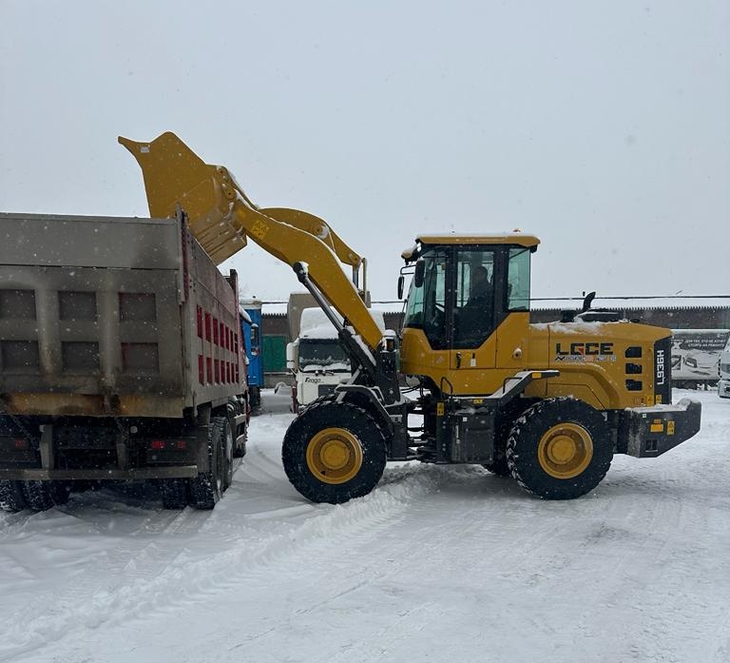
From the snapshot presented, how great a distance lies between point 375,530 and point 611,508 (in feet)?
8.83

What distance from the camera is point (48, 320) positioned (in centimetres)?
485

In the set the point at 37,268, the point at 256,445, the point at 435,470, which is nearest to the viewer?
the point at 37,268

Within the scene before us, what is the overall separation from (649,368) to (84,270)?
6.18 m

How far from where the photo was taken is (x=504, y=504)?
6.50 m

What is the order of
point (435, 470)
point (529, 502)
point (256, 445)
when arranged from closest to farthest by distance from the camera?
1. point (529, 502)
2. point (435, 470)
3. point (256, 445)

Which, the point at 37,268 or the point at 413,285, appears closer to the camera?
the point at 37,268

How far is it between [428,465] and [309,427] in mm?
2734

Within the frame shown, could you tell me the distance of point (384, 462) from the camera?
6.49 meters

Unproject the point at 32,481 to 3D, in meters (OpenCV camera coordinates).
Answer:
(-3.26, 1.47, 5.81)

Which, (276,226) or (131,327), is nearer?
(131,327)

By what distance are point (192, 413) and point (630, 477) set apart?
19.2 ft

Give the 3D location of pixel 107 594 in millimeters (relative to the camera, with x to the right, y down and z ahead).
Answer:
(-1634, 1673, 3764)

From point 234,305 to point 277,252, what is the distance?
1.74 m

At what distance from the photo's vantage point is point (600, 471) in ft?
21.9

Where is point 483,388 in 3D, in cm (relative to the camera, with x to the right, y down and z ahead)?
(138, 66, 689)

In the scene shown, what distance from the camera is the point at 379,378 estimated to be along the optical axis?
7.12 m

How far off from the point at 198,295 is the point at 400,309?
3348 mm

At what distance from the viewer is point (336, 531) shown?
17.7ft

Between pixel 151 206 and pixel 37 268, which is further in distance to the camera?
pixel 151 206

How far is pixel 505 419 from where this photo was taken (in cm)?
707

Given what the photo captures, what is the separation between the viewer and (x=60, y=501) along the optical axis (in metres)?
6.17

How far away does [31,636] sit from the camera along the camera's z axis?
327cm
